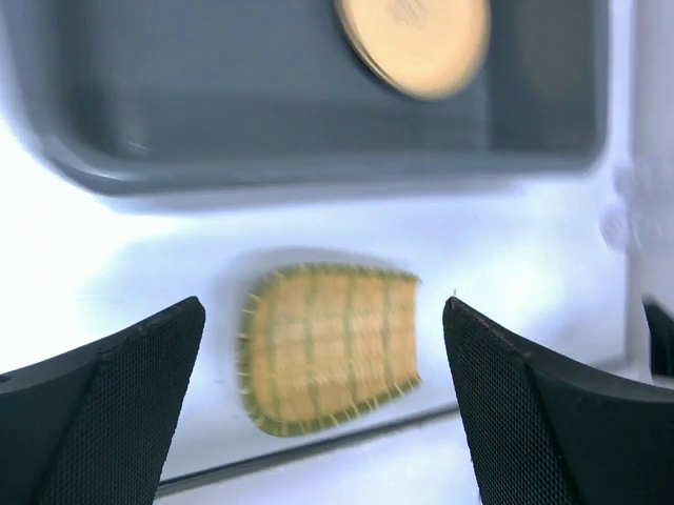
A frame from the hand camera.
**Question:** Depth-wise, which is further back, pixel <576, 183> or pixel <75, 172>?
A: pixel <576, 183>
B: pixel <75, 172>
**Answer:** A

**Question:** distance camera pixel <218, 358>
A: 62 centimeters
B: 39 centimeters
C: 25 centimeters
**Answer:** B

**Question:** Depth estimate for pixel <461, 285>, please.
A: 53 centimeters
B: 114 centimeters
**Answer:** A

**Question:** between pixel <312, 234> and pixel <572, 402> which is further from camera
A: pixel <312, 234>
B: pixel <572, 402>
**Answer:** A

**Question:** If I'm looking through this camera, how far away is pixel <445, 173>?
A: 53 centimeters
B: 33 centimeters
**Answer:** B

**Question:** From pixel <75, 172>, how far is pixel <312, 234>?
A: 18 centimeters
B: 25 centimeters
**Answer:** B

